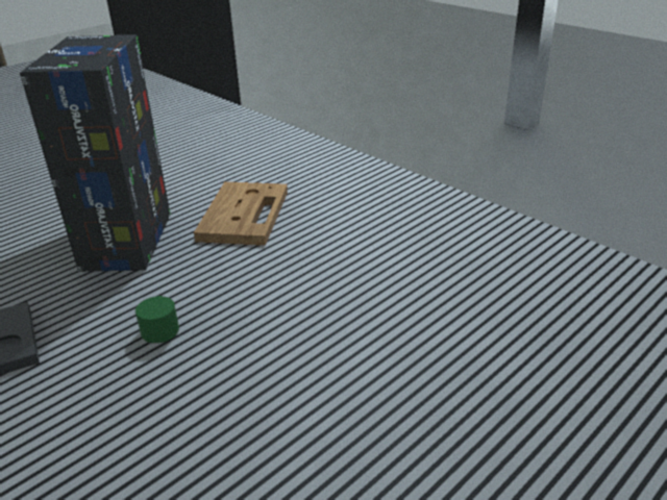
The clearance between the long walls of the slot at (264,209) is 16 millimeters.
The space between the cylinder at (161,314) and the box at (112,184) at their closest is 92 millimeters.
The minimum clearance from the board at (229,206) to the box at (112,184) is 43 millimeters.
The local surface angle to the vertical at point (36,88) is 0°.
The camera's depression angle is 33°.
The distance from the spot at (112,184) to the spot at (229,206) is 176 millimeters.
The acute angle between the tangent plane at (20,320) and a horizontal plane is 0°.
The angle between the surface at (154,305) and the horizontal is 0°.
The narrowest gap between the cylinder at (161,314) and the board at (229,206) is 142 millimeters.
